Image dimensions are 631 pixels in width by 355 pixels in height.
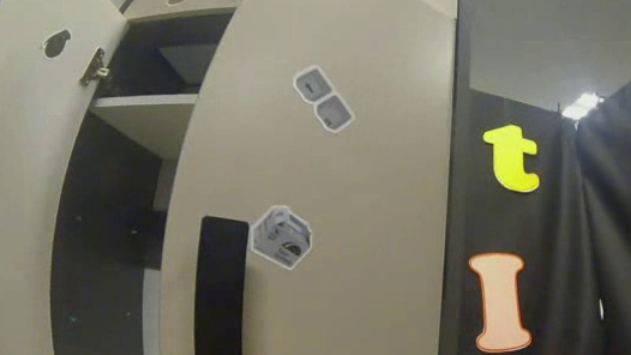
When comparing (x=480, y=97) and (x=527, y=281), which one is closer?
(x=527, y=281)

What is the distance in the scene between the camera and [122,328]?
0.608 metres

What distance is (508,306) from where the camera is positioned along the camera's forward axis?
0.829 metres

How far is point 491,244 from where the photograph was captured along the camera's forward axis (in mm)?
905

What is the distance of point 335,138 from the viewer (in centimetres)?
33.6

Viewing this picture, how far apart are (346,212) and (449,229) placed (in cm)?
11.0

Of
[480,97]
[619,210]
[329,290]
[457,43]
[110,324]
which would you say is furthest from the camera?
[480,97]

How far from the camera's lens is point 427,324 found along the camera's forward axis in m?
0.326

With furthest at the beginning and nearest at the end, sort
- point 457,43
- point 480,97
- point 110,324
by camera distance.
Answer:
point 480,97, point 110,324, point 457,43

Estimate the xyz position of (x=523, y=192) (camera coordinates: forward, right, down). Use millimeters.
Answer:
(983, 594, 37)

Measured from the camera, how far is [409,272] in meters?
0.333

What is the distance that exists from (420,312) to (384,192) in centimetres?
13.3

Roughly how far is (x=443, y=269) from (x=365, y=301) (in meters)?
0.091

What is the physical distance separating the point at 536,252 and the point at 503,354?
0.340 metres

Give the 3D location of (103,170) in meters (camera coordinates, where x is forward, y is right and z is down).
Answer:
(0.574, -0.360, -0.027)

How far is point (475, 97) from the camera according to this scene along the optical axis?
3.710 ft

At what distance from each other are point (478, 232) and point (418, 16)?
0.712 m

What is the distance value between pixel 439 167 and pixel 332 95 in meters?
0.134

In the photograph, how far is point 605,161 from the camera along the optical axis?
0.909m

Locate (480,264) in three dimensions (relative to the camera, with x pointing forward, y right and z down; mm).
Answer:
(879, 414, 249)

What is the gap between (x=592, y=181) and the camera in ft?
3.154

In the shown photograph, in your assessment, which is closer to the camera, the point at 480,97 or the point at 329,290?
the point at 329,290

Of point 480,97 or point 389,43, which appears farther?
point 480,97
